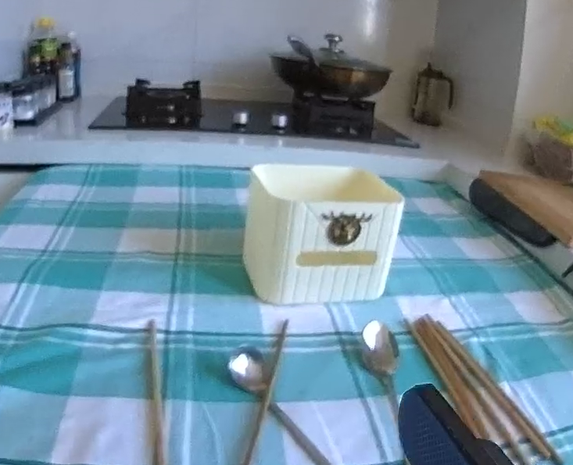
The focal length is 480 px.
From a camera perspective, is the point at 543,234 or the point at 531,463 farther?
the point at 543,234

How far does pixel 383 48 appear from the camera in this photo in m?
1.468

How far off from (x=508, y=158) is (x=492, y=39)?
0.328m

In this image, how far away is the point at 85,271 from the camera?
54.1cm

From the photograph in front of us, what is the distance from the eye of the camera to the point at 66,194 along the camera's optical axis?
2.473 ft

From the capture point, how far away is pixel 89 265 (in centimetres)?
55.3

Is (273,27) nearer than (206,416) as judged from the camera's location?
No

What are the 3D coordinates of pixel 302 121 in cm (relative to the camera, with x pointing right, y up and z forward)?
(4.4, 27.9, 120.0)

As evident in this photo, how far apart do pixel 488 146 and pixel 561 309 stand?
719 mm

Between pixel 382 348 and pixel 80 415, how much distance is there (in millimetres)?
285

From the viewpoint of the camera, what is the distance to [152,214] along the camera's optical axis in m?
0.723

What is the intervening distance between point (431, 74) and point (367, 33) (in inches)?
9.48

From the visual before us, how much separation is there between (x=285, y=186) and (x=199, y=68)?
0.943m

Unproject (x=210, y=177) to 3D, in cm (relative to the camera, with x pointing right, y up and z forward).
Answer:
(-14.0, 10.4, 88.8)

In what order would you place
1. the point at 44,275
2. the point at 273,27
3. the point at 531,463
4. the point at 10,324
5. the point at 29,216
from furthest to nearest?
the point at 273,27 → the point at 29,216 → the point at 44,275 → the point at 10,324 → the point at 531,463

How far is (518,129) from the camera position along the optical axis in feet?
3.678

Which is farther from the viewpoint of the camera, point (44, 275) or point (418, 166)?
point (418, 166)

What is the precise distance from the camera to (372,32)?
1442mm

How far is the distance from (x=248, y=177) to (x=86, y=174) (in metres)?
0.305

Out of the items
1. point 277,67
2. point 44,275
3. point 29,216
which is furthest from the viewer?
point 277,67

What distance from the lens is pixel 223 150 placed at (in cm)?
92.8

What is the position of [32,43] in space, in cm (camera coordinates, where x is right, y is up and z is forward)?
(-68.0, 53.9, 113.2)

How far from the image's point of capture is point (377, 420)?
0.387 metres
